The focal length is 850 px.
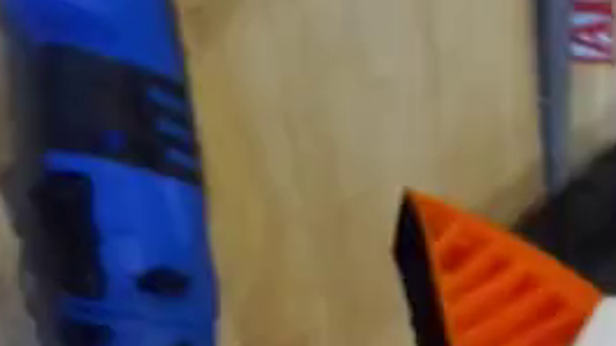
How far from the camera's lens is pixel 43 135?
0.666ft

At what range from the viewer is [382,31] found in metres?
0.34

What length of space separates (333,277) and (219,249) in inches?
2.74

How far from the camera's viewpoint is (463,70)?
39.0 centimetres

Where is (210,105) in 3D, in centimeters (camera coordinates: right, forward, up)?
(-3.2, 27.5, 2.2)

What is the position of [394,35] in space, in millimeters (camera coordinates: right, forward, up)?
(33, 344, 54)

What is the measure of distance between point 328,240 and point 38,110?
0.16 metres

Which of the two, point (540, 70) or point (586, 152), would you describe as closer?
point (540, 70)

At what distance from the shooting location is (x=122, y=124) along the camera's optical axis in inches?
7.94

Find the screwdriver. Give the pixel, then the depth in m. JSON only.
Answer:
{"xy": [115, 219], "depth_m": 0.207}

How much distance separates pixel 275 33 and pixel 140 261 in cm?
10.9

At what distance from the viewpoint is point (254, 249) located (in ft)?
1.00

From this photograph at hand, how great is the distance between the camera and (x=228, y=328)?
30.3 cm

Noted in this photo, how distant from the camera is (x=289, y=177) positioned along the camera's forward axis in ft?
1.03

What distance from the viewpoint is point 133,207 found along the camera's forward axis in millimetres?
209

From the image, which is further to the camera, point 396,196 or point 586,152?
point 586,152

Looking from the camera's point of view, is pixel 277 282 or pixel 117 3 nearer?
pixel 117 3

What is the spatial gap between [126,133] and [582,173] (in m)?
0.35
